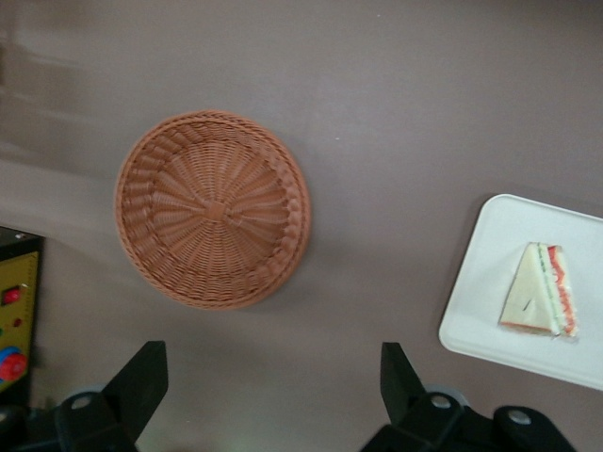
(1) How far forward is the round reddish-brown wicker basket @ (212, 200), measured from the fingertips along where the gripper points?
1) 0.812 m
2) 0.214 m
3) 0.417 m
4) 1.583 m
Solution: 3) 0.417 m
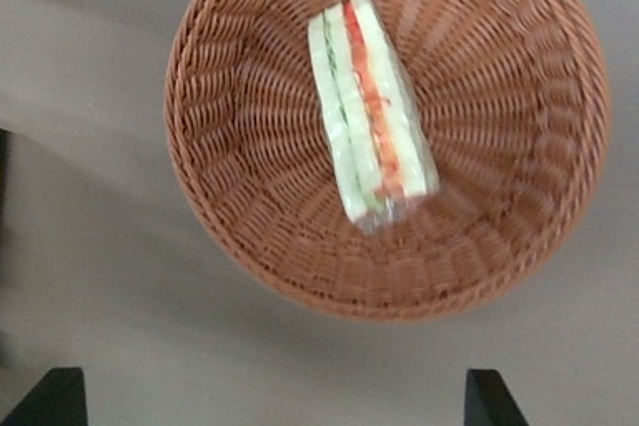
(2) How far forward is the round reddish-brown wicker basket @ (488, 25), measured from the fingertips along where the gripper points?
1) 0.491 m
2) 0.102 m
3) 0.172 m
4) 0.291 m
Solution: 4) 0.291 m
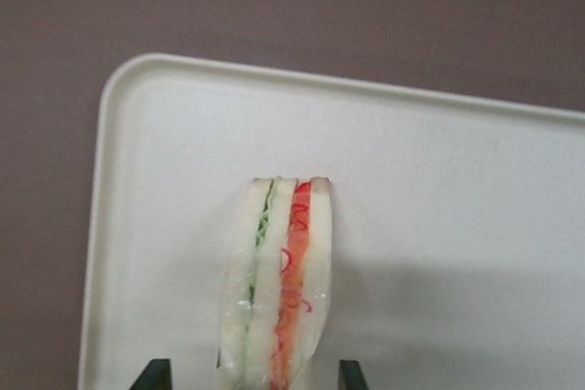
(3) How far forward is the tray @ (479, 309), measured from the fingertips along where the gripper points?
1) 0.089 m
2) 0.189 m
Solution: 1) 0.089 m
